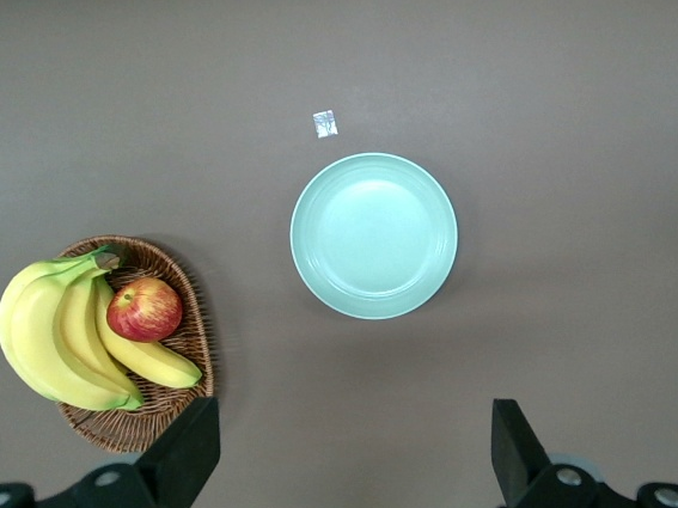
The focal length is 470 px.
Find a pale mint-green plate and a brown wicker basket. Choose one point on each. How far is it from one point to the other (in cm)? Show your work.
Pale mint-green plate: pixel (373, 231), depth ≈ 56.6 cm
Brown wicker basket: pixel (115, 430), depth ≈ 58.8 cm
Offset across the image ≈ 41.9 cm
Depth offset = 58.8 - 56.6 = 2.2 cm
Distance = √(offset across the image² + depth offset²) = √(41.9² + 2.2²) = 42.0 cm
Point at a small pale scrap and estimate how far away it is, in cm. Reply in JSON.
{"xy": [325, 126], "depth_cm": 56.0}
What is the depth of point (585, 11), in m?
0.54
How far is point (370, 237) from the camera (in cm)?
56.6
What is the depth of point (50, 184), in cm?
57.8
